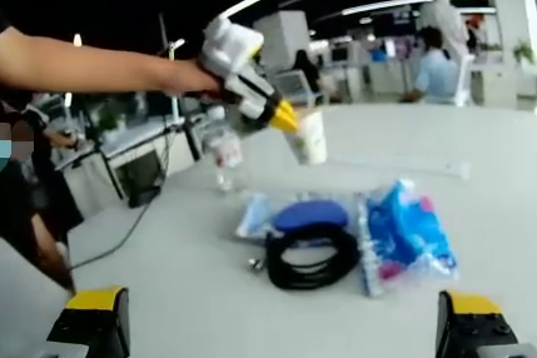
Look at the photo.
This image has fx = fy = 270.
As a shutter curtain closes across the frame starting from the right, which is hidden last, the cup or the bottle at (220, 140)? The bottle.
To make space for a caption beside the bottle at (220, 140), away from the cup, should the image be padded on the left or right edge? Left.
